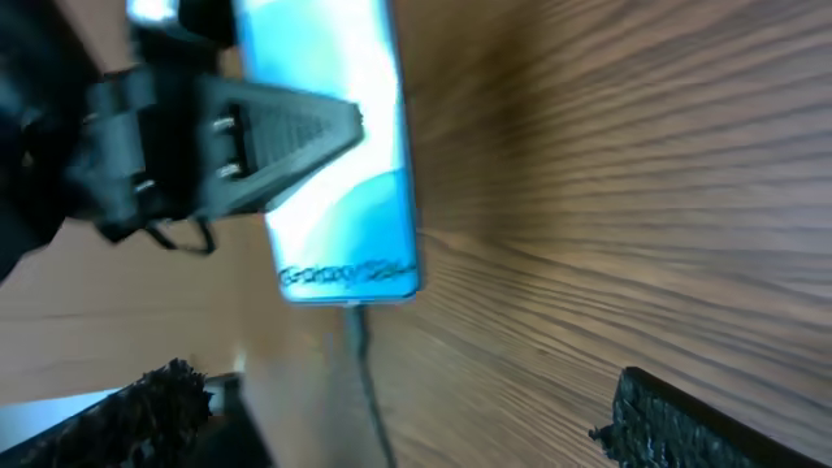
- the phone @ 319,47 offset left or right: 4 centimetres left
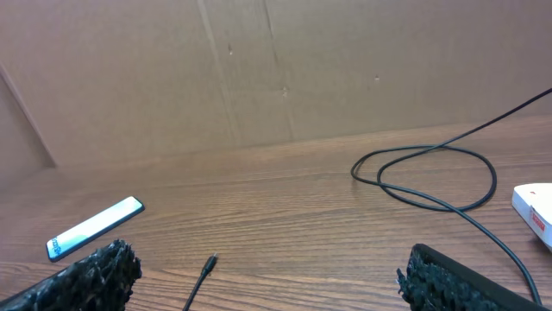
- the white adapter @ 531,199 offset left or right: 27 centimetres right
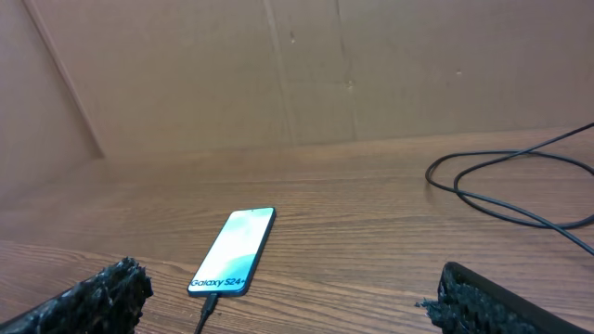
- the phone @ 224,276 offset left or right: 8 centimetres left
